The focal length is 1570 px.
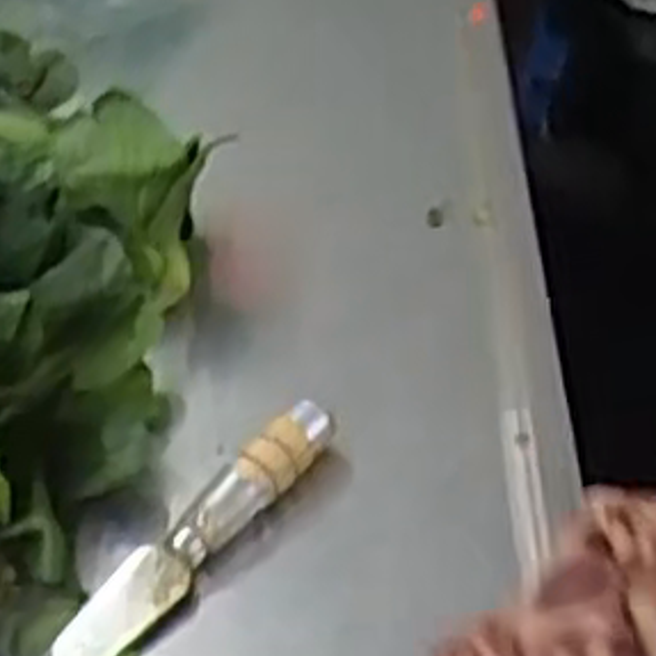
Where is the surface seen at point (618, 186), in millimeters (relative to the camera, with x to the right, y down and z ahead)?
(236, -115, 1267)

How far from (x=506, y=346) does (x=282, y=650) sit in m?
0.19

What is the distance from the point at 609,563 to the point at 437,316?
314 millimetres

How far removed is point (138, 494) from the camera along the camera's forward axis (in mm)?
705

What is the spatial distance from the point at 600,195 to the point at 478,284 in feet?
1.77

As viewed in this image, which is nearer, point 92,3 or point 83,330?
point 83,330

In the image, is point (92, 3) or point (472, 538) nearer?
point (472, 538)

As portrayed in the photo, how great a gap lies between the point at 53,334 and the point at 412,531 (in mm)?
180

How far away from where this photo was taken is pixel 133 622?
0.64 meters

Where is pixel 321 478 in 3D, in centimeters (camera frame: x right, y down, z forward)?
(-0.3, 6.7, 70.0)

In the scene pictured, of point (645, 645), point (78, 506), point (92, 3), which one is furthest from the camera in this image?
point (92, 3)

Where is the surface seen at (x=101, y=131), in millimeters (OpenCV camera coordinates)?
(-106, -92, 728)

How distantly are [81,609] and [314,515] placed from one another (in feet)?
0.38

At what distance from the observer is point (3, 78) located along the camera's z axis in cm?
82.4

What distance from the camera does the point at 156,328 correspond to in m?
0.73

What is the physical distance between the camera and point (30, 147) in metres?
0.65

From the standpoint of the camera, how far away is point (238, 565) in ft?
2.20

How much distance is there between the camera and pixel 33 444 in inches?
26.49

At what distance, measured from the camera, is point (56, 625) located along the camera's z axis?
0.63 meters

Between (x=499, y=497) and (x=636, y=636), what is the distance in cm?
29.5

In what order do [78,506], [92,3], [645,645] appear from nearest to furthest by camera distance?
[645,645] → [78,506] → [92,3]

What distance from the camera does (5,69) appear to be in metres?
0.82

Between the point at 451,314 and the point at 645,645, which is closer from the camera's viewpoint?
the point at 645,645
